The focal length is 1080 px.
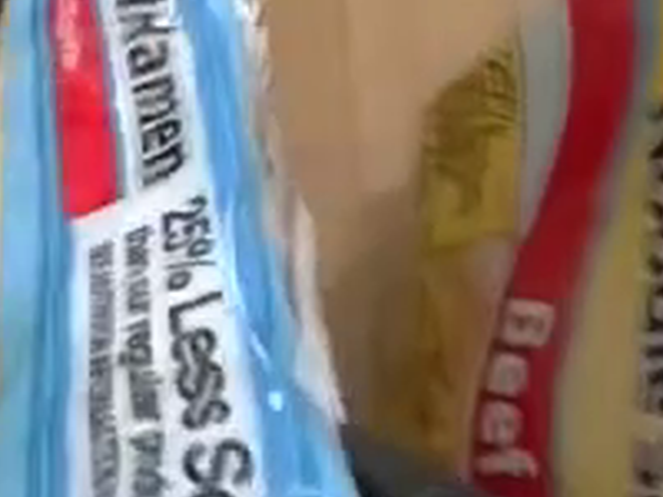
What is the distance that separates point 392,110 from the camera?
236 mm

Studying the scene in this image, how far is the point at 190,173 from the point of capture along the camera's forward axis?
8.3 cm

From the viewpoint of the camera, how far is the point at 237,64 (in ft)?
0.294

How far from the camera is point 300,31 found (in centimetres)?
25.2

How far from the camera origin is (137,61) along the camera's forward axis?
0.089m

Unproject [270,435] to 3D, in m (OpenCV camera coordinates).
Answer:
(-0.004, 0.013, 0.074)

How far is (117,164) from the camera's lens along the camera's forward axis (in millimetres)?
84

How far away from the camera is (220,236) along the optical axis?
0.266 ft

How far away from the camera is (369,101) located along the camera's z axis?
23.9cm

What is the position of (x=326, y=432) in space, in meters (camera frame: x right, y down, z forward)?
(-0.001, 0.013, 0.076)

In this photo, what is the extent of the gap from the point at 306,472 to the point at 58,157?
1.27 inches

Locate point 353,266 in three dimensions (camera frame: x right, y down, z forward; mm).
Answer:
(3, 4, 230)

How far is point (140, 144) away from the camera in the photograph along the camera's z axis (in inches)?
3.34

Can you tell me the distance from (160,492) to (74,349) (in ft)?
0.041
